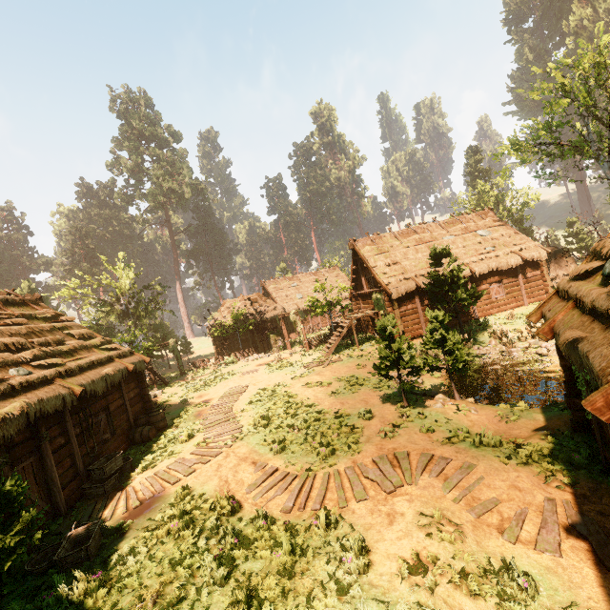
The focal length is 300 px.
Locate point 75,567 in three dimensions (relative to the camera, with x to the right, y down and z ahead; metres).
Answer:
(-4.90, 5.61, 6.52)

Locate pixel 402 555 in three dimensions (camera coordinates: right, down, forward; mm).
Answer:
(1783, 4566, 5566)

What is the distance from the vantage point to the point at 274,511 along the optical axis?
763 centimetres

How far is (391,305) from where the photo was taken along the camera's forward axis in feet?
67.4

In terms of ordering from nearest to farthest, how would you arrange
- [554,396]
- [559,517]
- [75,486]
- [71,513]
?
[559,517]
[71,513]
[75,486]
[554,396]

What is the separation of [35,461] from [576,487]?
13.6 m

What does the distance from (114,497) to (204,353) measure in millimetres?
40121

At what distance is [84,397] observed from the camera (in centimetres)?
1123

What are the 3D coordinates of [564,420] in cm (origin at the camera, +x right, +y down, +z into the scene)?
(772, 344, 907)

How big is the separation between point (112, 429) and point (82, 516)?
4.50 metres

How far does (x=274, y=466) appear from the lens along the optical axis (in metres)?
9.61

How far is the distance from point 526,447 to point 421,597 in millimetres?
5222

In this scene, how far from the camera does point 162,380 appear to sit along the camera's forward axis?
2530 cm

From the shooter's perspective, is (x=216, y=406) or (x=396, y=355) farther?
(x=216, y=406)

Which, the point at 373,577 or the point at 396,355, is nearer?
the point at 373,577

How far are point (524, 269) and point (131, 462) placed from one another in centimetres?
2601

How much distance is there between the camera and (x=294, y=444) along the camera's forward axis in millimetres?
10719

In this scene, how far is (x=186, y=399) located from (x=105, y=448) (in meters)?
7.30

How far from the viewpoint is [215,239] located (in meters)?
68.3

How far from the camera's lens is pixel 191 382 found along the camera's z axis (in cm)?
2456

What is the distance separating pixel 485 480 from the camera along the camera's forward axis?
7199 millimetres

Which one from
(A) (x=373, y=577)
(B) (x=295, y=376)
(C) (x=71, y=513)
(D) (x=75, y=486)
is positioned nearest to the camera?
(A) (x=373, y=577)

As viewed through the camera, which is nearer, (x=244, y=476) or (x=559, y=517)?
(x=559, y=517)
